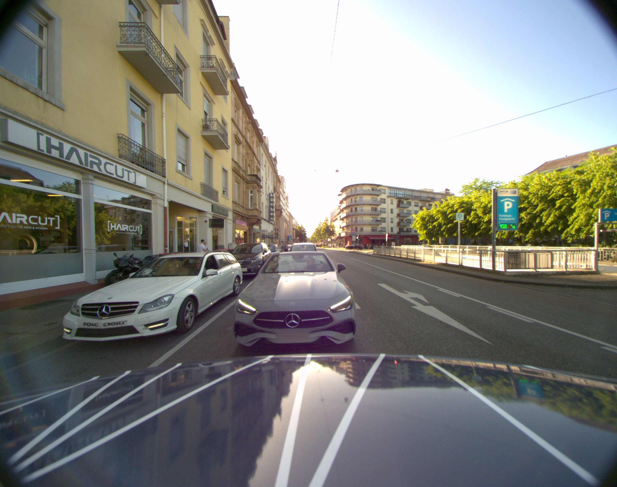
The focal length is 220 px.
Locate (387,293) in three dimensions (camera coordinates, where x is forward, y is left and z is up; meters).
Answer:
(7.06, -2.54, -1.54)

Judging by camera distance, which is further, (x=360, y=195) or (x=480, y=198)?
(x=360, y=195)

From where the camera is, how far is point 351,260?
67.6 feet

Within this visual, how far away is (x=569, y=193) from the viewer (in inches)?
647

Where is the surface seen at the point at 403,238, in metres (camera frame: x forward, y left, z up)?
(67.29, -29.21, 2.27)

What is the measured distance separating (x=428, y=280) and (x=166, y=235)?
1223cm

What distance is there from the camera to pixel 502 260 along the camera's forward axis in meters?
9.61

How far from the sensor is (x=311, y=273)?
17.1ft

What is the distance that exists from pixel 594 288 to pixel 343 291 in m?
9.66

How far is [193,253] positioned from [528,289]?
16.5 meters

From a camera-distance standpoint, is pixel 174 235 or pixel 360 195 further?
pixel 360 195

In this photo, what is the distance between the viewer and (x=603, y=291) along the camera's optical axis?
23.1 ft

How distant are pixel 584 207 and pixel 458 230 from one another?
1283 cm

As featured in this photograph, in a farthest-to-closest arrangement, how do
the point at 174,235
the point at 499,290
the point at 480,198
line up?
the point at 480,198 → the point at 174,235 → the point at 499,290

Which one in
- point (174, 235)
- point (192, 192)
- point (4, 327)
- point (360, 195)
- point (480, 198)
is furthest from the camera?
point (360, 195)

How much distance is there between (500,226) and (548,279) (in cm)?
274

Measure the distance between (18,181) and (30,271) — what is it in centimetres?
372

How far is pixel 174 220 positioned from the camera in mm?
13366

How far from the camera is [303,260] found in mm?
4763

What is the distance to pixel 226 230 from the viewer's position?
17978 mm

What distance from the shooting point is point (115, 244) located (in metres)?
11.2

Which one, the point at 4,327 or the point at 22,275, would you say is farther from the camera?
the point at 22,275

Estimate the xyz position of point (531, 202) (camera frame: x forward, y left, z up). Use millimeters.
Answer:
(19137, -19627, 3825)
